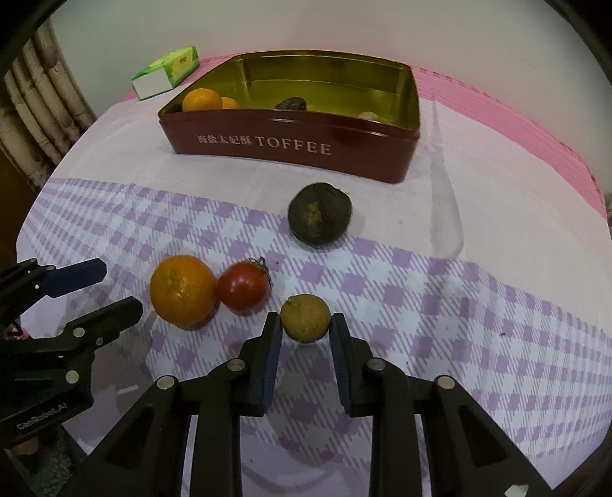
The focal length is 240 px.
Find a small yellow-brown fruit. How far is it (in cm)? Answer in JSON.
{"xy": [305, 317], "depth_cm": 11.0}
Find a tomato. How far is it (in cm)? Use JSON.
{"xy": [243, 285], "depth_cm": 11.9}
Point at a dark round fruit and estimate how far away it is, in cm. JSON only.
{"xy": [319, 218], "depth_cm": 13.3}
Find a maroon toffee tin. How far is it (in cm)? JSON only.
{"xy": [290, 146], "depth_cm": 16.7}
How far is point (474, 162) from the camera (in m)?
0.181
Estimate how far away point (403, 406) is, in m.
0.056
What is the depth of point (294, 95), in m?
0.239
